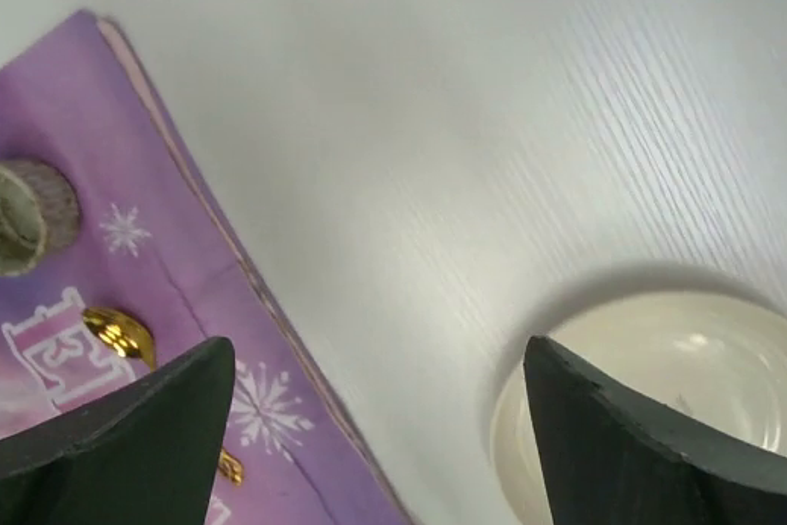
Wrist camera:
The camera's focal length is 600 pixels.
Operator: With the camera held level facing south, which way from centre lies the gold spoon at <114, 326>, east or west?
Robot: East
Operator: If I add a logo on one half, which half makes it overlap the part of the plate at <724, 360>, right or left?
Robot: Right
Operator: If you push the plate at <724, 360> toward the centre of the photo, on which side of it are you, left or right?
Robot: Right
